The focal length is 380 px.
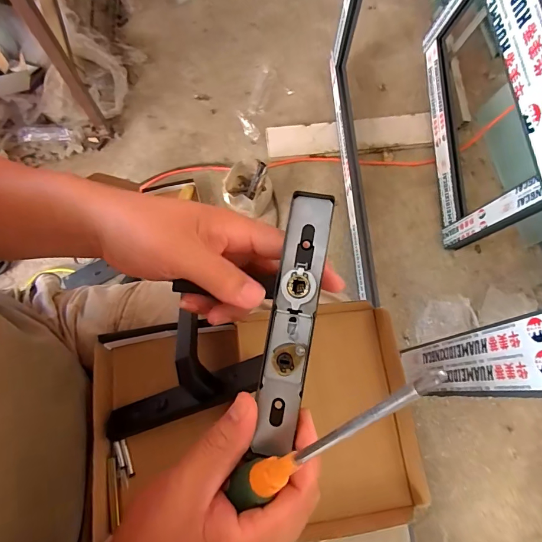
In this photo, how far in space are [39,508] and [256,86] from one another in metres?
1.128

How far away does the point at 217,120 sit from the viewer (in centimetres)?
112.1

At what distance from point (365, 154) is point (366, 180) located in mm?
79

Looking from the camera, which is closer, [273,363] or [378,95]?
[273,363]

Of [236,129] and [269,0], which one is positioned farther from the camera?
[269,0]

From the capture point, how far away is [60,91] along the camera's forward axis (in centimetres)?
97.7

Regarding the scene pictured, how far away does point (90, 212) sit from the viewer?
272 mm

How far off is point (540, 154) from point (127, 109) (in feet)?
3.591

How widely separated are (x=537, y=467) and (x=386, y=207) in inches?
27.80

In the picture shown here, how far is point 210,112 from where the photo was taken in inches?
44.31

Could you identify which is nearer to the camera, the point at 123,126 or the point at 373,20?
the point at 123,126

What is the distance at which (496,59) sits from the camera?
117.5cm

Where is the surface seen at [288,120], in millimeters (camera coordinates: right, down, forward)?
(53, -466, 1165)

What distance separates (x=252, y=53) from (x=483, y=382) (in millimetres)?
1144

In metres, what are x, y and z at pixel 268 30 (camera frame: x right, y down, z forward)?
(-0.009, -0.773, 1.207)

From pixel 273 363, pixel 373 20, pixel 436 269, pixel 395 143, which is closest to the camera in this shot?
pixel 273 363

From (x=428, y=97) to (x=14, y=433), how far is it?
125.4 cm

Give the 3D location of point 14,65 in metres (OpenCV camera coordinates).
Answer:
(-0.746, -0.596, 1.094)

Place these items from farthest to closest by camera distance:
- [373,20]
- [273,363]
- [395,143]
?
[373,20], [395,143], [273,363]

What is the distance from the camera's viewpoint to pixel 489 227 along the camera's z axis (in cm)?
84.8

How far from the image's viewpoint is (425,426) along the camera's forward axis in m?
0.867

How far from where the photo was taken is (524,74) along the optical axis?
0.341 m

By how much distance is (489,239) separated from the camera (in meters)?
0.987
